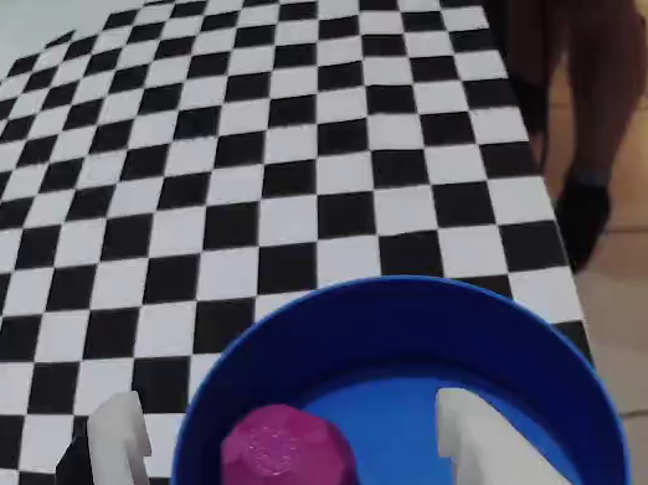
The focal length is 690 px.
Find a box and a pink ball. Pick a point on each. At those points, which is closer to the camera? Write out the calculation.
Box: at (343, 325), depth: about 17.8 cm
Pink ball: at (289, 467), depth: about 15.4 cm
Compare the depths: 15.4 < 17.8
Closer to the camera: pink ball
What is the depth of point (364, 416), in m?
0.189
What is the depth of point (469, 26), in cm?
29.8
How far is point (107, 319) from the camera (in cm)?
21.3
